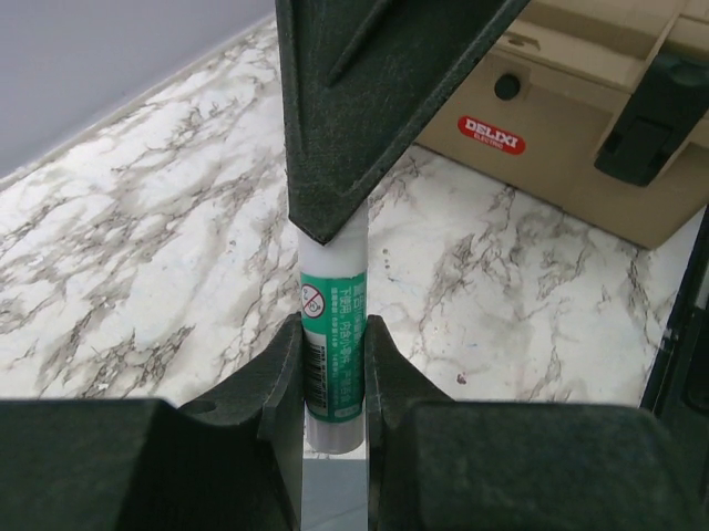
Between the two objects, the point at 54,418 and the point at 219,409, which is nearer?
the point at 54,418

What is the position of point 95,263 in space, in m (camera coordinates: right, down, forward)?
(-0.281, -0.008, 0.461)

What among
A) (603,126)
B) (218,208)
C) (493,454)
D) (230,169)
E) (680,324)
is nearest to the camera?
(493,454)

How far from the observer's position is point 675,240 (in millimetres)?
480

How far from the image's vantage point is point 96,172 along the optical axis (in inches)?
21.27

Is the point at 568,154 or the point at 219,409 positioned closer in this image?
the point at 219,409

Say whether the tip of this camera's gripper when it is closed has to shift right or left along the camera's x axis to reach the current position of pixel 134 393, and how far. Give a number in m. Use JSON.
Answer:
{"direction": "left", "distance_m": 0.192}

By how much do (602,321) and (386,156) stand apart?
0.404 metres

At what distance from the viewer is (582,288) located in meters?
0.445

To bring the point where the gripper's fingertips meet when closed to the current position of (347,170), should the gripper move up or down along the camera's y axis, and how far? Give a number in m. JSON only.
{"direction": "up", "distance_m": 0.043}

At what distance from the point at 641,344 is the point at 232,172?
0.487 meters

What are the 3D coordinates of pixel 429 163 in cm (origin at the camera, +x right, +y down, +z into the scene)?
(9.0, -13.6, 54.8)

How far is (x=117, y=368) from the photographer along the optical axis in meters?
0.395

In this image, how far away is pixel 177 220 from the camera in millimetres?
495

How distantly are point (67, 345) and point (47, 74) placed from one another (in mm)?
361

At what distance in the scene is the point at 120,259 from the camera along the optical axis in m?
0.464

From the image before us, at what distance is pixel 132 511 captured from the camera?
0.100 feet

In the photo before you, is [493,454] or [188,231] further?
[188,231]

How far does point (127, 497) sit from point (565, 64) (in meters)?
0.418

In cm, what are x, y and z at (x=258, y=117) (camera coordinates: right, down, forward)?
(-13.8, -21.2, 59.9)

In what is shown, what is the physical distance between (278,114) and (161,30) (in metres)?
0.225

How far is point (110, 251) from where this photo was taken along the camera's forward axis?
470 mm

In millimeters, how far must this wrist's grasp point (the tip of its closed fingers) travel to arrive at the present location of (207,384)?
283

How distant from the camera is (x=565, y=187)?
468 mm

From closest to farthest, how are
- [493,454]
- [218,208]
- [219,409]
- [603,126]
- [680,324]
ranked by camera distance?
[493,454] < [219,409] < [603,126] < [680,324] < [218,208]

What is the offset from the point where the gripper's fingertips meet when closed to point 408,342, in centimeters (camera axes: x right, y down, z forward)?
(5.4, 4.9, 26.2)

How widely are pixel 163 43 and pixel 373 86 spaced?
685mm
